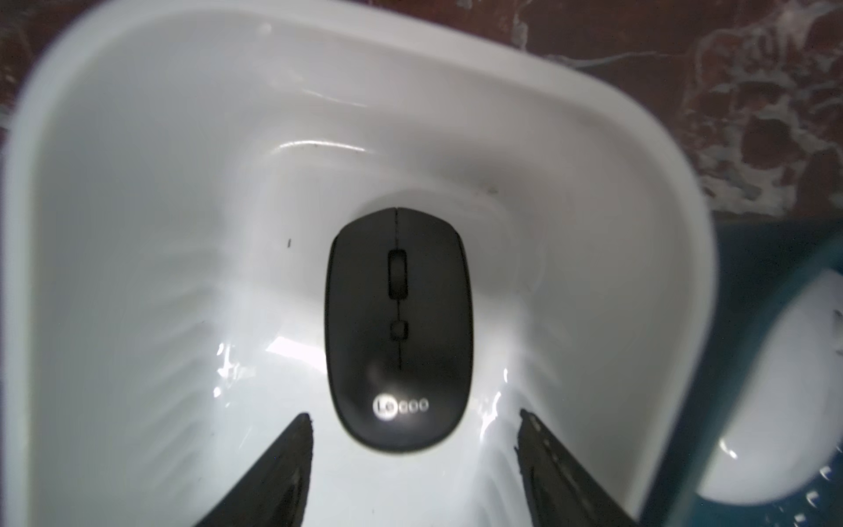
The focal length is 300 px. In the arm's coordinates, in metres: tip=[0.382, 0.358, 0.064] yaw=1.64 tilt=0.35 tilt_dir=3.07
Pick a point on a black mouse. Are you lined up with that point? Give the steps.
Black mouse: pixel (399, 333)
Going straight down, the gripper lands at: (416, 411)
Gap right in the picture ≈ -0.006 m
Gap up in the picture ≈ 0.026 m
Picture right, in the arm's axes = (cos(yaw), sin(yaw)) = (cos(1.64), sin(1.64)) = (-0.069, 0.998)
Picture up, in the arm's axes = (-sin(yaw), cos(yaw)) = (-0.998, -0.069)
Move = gap right × picture right + gap up × picture up = -0.006 × (-0.069, 0.998) + 0.026 × (-0.998, -0.069) = (-0.026, -0.008) m
New position = tip + move = (0.382, 0.358) + (-0.026, -0.008) = (0.356, 0.350) m
Length of the move = √((-0.026)² + (-0.008)²) = 0.027 m
Lined up (within 0.02 m)? 0.027 ≥ 0.02, so no
